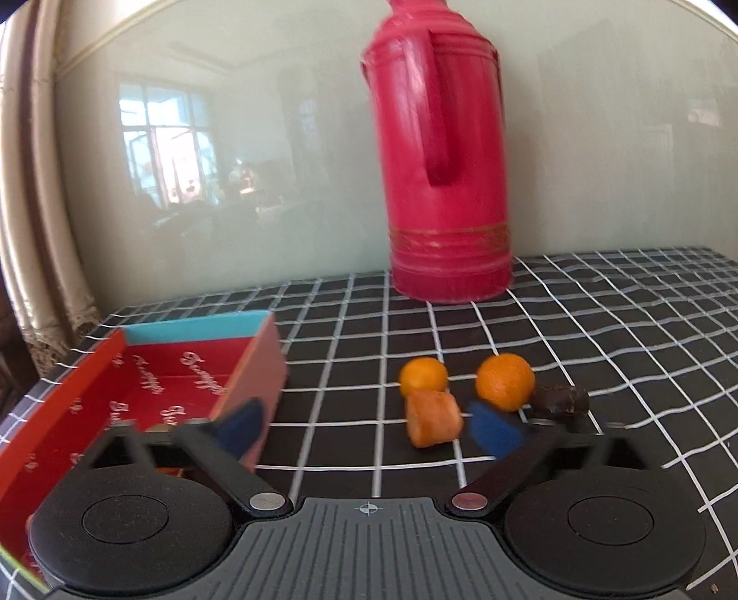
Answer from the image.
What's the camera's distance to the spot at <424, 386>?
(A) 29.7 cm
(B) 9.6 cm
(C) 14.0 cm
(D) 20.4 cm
(D) 20.4 cm
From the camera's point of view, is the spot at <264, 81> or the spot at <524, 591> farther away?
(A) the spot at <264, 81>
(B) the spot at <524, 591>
(A) the spot at <264, 81>
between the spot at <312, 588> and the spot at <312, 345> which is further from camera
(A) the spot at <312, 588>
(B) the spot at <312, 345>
(B) the spot at <312, 345>
